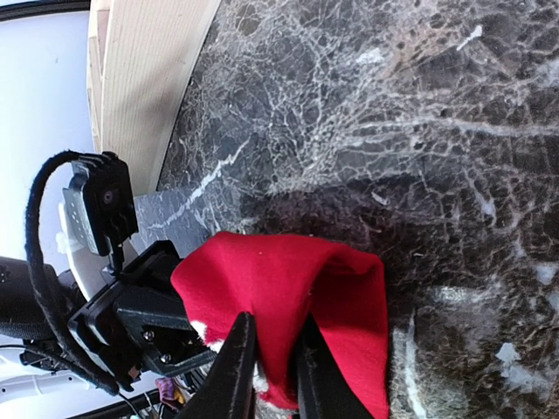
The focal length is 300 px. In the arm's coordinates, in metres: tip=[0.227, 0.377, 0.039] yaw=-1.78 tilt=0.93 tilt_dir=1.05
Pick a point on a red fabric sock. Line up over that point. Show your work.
Red fabric sock: pixel (278, 278)
Spot straight below the gripper: (332, 286)
Gap right in the picture ≈ 0.002 m
Gap up in the picture ≈ 0.014 m
Picture right, in the arm's axes = (cos(yaw), sin(yaw)) = (cos(-1.78), sin(-1.78)) = (-0.208, -0.978)
Picture up, in the arm's axes = (-sin(yaw), cos(yaw)) = (0.978, -0.208)
Move = gap right · picture right + gap up · picture up = 0.002 · (-0.208, -0.978) + 0.014 · (0.978, -0.208) = (0.013, -0.005) m
Goal = tip + move = (0.227, 0.377) + (0.013, -0.005) = (0.240, 0.372) m
Distance to move = √(0.013² + (-0.005)²) = 0.014 m
Lined up to begin with (within 0.02 m)? 0.014 < 0.02, so yes
